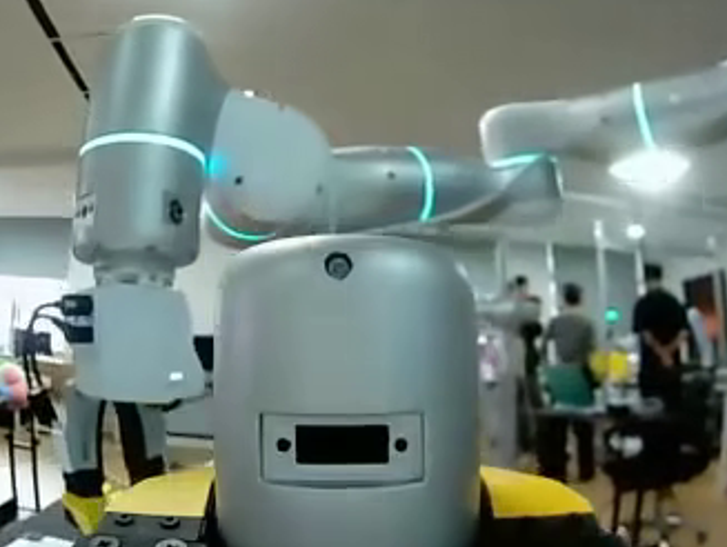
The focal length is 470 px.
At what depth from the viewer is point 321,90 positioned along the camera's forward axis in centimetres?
289.9

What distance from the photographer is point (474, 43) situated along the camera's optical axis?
238.9 centimetres

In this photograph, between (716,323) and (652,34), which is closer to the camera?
(652,34)

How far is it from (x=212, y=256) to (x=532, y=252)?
332.5 centimetres

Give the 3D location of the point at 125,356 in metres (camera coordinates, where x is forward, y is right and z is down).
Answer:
(0.266, -0.149, 0.053)

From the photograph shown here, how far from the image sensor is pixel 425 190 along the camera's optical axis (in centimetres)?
48.6

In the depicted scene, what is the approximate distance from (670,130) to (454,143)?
327.2 cm

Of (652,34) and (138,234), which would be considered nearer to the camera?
(138,234)

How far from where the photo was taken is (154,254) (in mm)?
285

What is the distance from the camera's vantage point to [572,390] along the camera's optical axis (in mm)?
2193

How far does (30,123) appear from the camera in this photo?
2.848 m

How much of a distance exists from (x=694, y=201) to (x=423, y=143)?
10.832 ft

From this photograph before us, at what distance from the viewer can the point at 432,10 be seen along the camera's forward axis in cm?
214.8

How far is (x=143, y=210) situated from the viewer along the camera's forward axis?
10.89 inches

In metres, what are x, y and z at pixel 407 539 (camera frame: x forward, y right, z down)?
(0.068, 0.007, 0.044)

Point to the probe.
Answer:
(347, 456)

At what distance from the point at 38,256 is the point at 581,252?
587.3 cm

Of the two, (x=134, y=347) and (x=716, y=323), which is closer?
(x=134, y=347)
